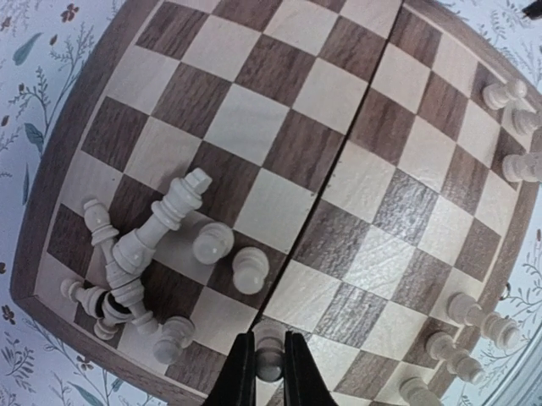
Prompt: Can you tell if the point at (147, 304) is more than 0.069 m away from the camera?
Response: Yes.

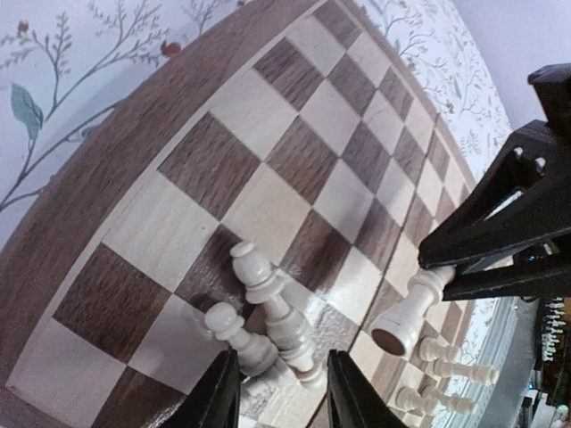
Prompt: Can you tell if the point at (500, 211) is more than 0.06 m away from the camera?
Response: Yes.

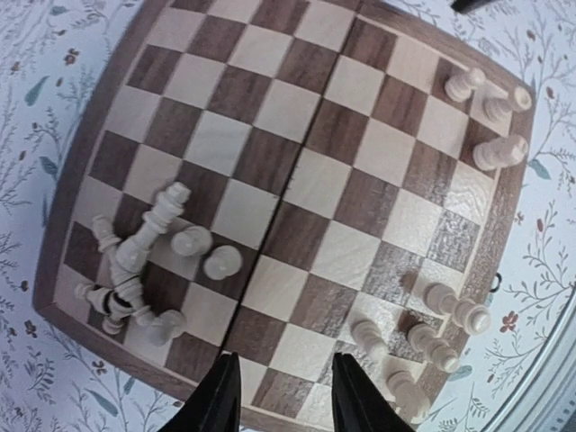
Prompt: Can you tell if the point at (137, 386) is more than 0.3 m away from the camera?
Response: No.

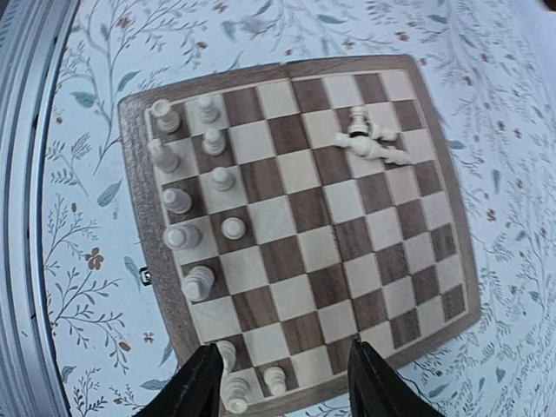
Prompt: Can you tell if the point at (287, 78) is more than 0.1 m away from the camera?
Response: Yes.

